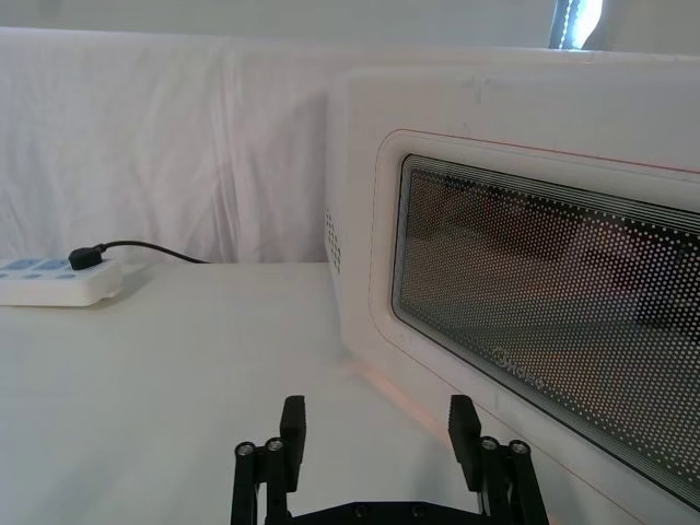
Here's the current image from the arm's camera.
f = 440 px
<question>The surface at column 293, row 358 to the surface at column 364, row 432, how far, in inches? Number only.</question>
<answer>4.4</answer>
<question>So how far away from us is the surface at column 155, row 164 in this picture, in inches? Number only.</question>
<answer>24.5</answer>
<question>Please report the distance between the lens and the surface at column 510, row 141. Give it in inches. Number only.</question>
<answer>8.8</answer>
